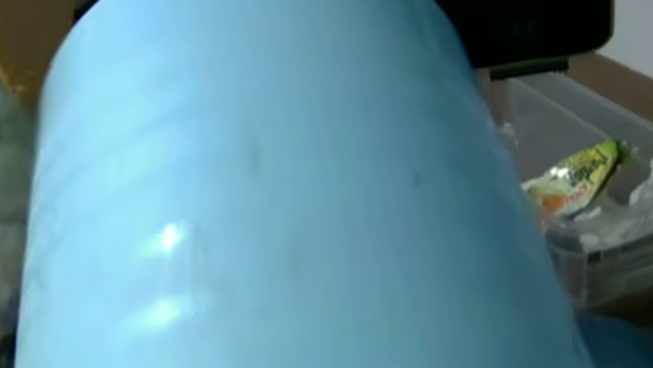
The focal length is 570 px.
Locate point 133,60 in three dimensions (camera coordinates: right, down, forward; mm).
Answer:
(-27, -17, 78)

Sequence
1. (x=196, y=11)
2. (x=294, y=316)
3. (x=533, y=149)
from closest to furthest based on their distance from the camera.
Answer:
1. (x=294, y=316)
2. (x=196, y=11)
3. (x=533, y=149)

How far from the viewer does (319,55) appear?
0.077 meters

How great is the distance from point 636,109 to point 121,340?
0.735 meters

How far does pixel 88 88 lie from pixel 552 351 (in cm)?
7.0

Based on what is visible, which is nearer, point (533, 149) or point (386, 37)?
point (386, 37)

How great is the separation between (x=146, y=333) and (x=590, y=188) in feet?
1.687

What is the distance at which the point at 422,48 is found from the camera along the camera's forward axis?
0.088 meters

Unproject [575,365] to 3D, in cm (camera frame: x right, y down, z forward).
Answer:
(2.9, 2.1, 6.9)

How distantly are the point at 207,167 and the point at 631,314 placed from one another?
0.464 m

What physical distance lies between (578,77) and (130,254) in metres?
0.809

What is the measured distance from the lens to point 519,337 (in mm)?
64

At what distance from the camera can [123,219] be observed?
6.7cm

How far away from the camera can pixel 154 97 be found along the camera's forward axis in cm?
7.3

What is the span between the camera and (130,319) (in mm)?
61

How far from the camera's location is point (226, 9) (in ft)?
0.259

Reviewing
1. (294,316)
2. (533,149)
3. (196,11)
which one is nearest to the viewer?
(294,316)

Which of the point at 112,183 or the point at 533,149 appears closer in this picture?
the point at 112,183

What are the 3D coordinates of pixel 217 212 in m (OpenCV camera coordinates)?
(-0.012, 0.003, 0.064)

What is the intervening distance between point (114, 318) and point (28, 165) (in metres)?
0.941

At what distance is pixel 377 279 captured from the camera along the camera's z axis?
61 millimetres

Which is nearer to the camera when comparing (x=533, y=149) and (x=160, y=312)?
(x=160, y=312)

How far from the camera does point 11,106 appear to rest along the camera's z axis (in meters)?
0.835
